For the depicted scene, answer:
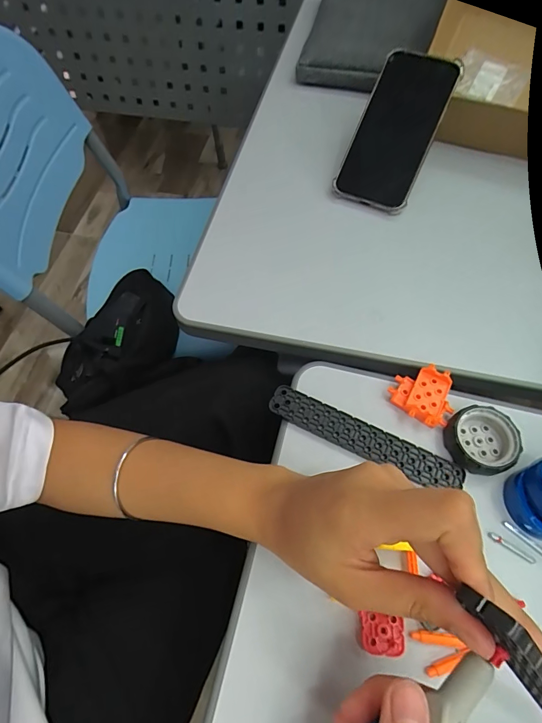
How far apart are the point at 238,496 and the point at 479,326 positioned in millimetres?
451

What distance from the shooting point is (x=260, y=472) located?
0.26 meters

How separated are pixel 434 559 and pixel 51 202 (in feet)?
2.51

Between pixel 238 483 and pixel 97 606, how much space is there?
232 millimetres

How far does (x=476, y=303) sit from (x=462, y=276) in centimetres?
5.2

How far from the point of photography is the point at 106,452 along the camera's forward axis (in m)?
0.31

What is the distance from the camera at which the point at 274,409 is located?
301mm

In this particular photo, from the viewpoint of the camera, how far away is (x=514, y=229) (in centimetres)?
44.2

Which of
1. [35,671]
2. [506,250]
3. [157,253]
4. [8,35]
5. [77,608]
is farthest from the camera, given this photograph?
[157,253]

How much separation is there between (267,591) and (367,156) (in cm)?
41.1

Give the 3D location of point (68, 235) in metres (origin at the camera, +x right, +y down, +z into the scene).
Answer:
(-0.665, -0.416, 1.262)

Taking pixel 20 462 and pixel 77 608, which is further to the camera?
pixel 77 608

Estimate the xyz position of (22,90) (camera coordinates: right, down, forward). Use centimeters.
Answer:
(-38.0, -41.5, 58.7)

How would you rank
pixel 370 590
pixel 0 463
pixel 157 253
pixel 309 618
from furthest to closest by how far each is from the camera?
1. pixel 157 253
2. pixel 0 463
3. pixel 309 618
4. pixel 370 590

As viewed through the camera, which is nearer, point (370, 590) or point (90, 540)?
point (370, 590)

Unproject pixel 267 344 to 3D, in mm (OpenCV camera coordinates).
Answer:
(-3, -16, 345)

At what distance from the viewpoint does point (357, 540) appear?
0.16m

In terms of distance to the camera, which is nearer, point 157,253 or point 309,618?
point 309,618

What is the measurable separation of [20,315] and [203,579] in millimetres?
1052

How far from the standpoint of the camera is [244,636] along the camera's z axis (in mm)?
239

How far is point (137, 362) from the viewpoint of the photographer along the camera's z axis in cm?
58.0

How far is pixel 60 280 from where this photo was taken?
1243 millimetres

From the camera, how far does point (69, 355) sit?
66.2 centimetres
